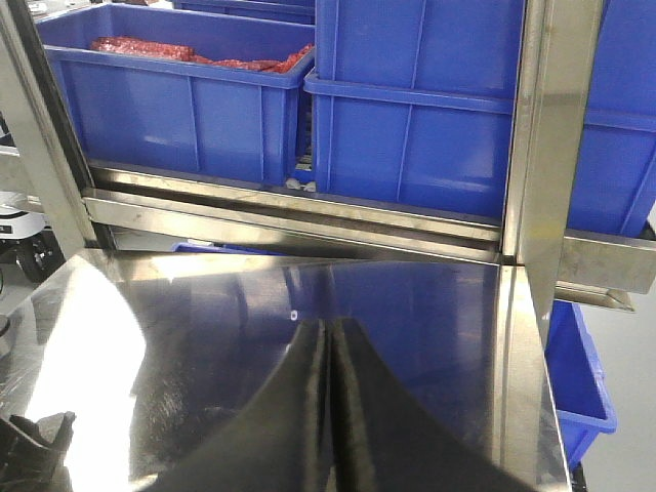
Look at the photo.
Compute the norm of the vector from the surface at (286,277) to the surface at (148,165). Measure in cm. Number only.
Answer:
30.7
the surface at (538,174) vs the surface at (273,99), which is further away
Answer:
surface at (273,99)
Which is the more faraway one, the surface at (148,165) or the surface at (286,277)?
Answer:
surface at (148,165)
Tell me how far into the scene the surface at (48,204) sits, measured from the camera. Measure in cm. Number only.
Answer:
72.5
